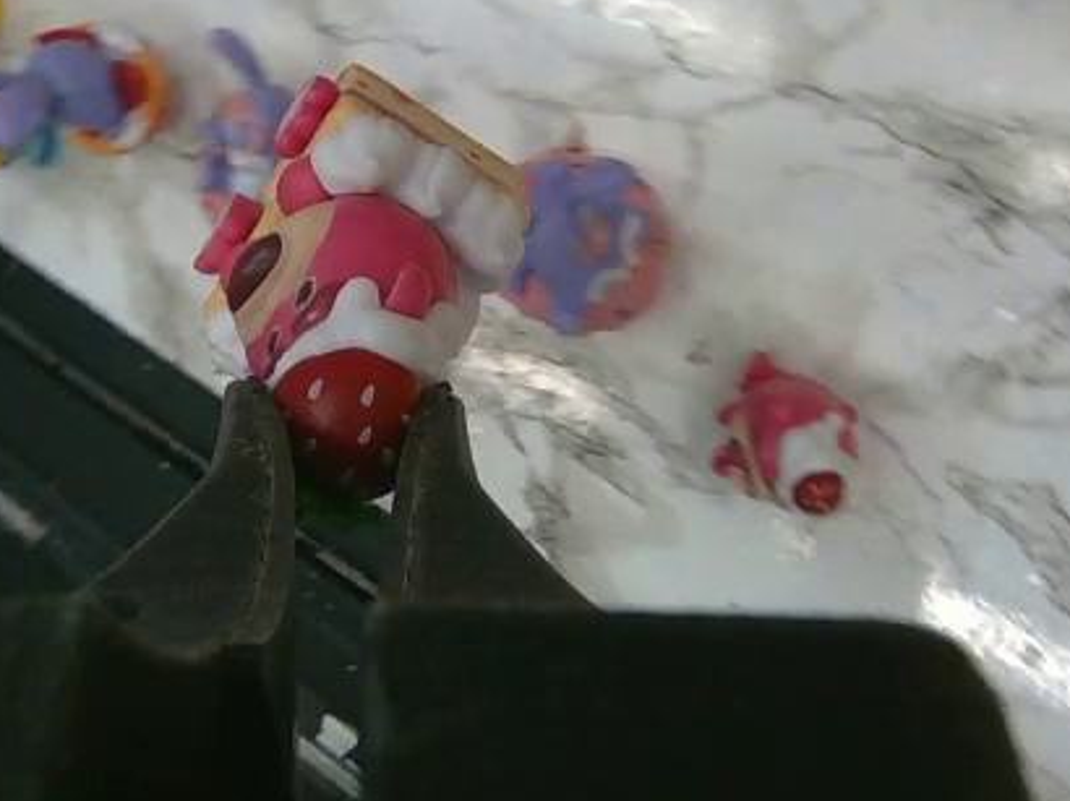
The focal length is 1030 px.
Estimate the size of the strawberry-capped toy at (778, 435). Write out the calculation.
True size ≈ 4.1 cm
Opposite edges: (725, 406), (849, 474)
Apparent size = √((849 − 725)² + (474 − 406)²) = 141 px
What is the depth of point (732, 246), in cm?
32.9
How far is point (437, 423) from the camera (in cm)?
12.0
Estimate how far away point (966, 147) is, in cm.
30.1
